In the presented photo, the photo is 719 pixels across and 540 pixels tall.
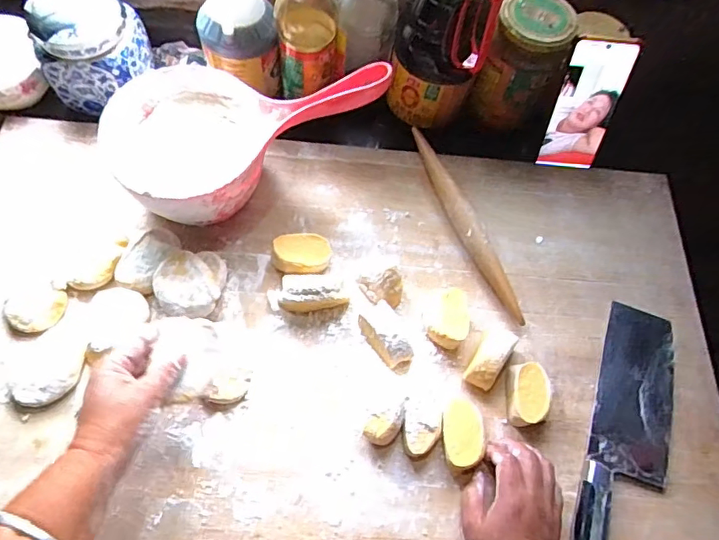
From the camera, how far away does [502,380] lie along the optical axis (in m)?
0.514

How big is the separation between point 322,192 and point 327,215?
29mm

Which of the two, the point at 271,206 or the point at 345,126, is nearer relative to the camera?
the point at 271,206

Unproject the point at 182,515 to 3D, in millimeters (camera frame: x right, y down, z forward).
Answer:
(-155, 214, 452)

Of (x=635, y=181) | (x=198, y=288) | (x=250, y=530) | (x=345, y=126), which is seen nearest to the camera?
(x=250, y=530)

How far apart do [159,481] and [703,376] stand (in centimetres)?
52.9

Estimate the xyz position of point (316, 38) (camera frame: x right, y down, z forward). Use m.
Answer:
(-0.044, -0.238, 0.534)

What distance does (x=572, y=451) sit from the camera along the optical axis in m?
0.488

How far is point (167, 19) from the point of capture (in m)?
0.651

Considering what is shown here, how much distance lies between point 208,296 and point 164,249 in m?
0.077

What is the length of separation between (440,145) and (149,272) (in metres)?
0.366

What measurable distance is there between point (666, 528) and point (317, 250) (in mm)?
412

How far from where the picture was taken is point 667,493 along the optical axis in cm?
47.9

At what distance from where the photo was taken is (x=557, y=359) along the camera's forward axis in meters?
0.529

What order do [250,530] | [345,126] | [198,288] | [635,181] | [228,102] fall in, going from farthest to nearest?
[345,126] > [635,181] > [228,102] > [198,288] > [250,530]

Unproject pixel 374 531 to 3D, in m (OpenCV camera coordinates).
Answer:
(0.013, 0.230, 0.456)

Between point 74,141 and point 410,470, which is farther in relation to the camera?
point 74,141

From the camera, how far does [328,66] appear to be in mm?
574

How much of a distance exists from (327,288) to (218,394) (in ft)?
0.467

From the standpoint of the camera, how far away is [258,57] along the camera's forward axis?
0.565 metres

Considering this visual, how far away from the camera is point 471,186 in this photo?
0.606 m

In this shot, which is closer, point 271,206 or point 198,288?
point 198,288

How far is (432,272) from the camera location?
1.838ft
